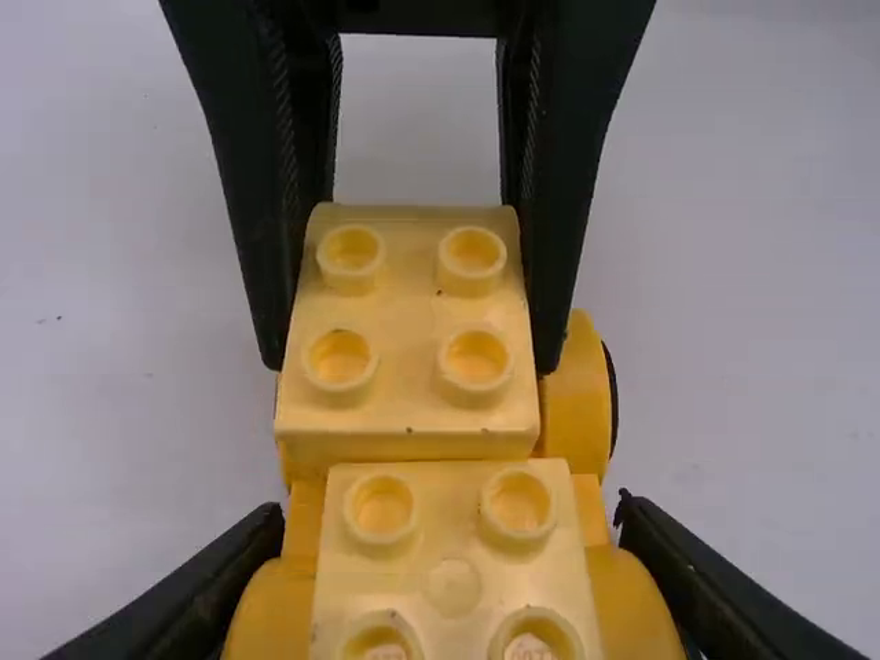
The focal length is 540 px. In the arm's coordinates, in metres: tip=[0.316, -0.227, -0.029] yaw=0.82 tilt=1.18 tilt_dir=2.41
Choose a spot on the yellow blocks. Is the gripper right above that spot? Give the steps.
Yellow blocks: pixel (454, 585)
Spot straight below the gripper: (454, 529)
Offset right in the picture ≈ 0.001 m
Offset up in the picture ≈ -0.018 m
Picture right, in the arm's axes = (cos(yaw), sin(yaw)) = (cos(0.82), sin(0.82)) = (0.682, 0.731)
Picture up, in the arm's axes = (-sin(yaw), cos(yaw)) = (-0.731, 0.682)
Move = offset right * picture right + offset up * picture up = 0.001 * (0.682, 0.731) + (-0.018) * (-0.731, 0.682) = (0.014, -0.012) m
Target = tip + move = (0.316, -0.227) + (0.014, -0.012) = (0.330, -0.239) m
Distance to move = sqrt(0.014^2 + (-0.012)^2) = 0.018 m
Lined up (within 0.02 m)? 0.018 < 0.02, so yes
